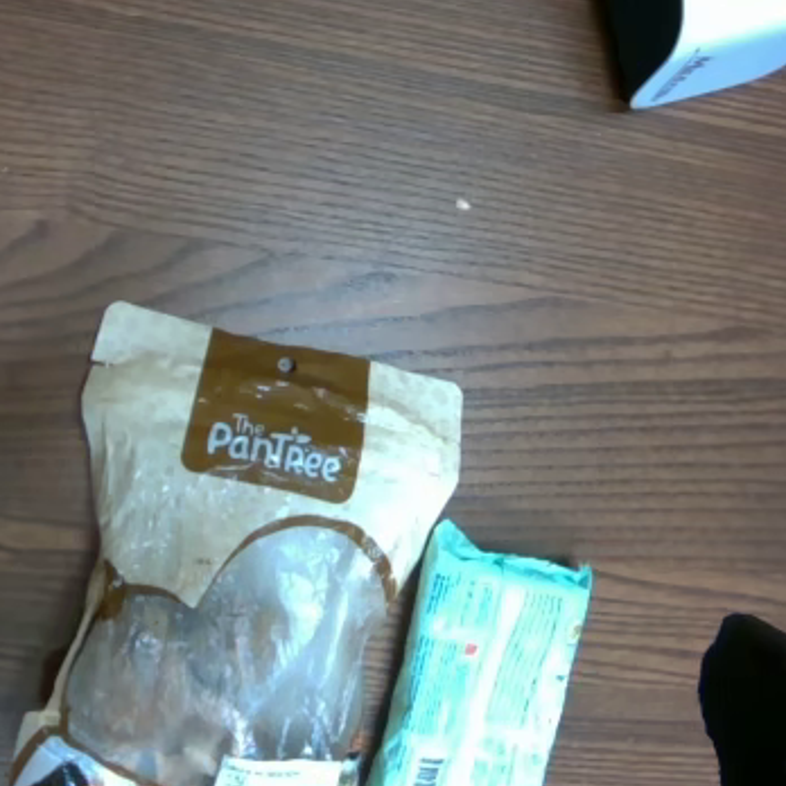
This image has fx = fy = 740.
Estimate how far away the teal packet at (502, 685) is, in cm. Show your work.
Real span ~ 7.4 cm
Edge pixels: (402, 659), (564, 702)
Span in pixels = sqrt((564 - 402)**2 + (702 - 659)**2) = 168 px
Distance from the camera = focal length * real span / span in pixels = 740 * 7.4 / 168 = 32.6 cm
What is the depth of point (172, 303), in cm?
30.7
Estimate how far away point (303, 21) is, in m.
0.316
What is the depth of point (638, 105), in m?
0.335
